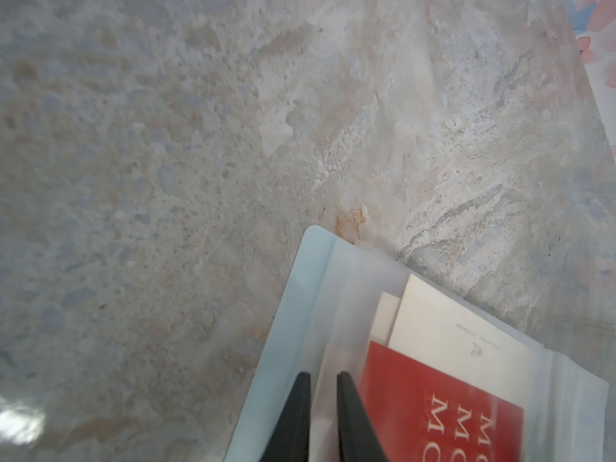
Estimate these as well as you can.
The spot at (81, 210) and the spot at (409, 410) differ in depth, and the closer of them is the spot at (81, 210).
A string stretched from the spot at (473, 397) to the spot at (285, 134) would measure 16.3 centimeters.
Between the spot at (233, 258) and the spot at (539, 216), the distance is 27.4 centimeters.
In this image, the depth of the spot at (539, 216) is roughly 22.5 centimeters.
